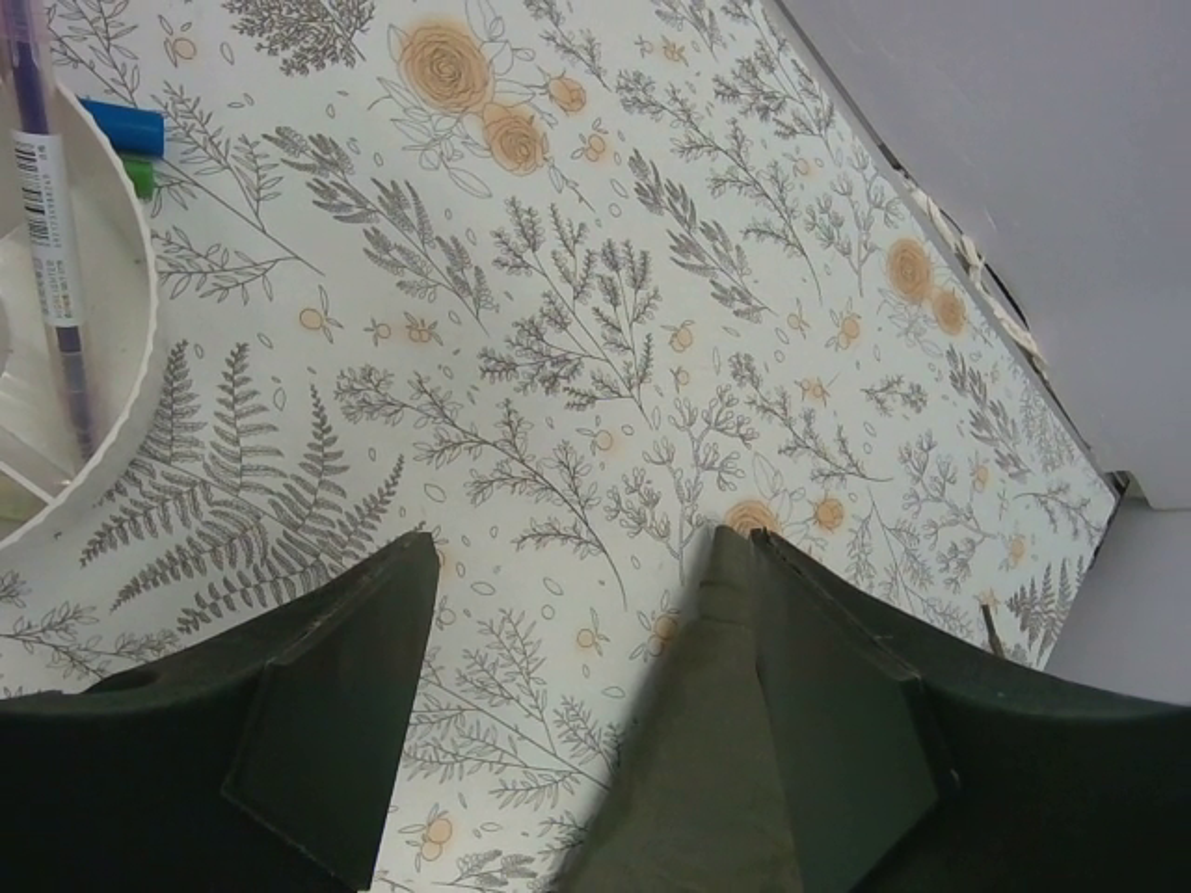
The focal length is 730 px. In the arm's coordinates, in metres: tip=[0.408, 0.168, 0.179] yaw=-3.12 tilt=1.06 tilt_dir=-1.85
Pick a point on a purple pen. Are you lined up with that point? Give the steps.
Purple pen: at (34, 64)
Where the gripper would land if lowered straight down: (407, 542)
Error right in the image ≈ -0.111 m
Error up in the image ≈ 0.108 m
Image right, in the arm's axes = (cos(yaw), sin(yaw)) = (cos(-3.12), sin(-3.12)) = (-1.000, -0.022)
Image up, in the arm's axes = (-sin(yaw), cos(yaw)) = (0.022, -1.000)
Move = error right × image right + error up × image up = -0.111 × (-1.000, -0.022) + 0.108 × (0.022, -1.000) = (0.113, -0.106) m
Target = tip + move = (0.408, 0.168) + (0.113, -0.106) = (0.521, 0.062) m
Distance to move = √(0.113² + (-0.106)²) = 0.155 m
Lined up (within 0.02 m)? 0.155 ≥ 0.02, so no
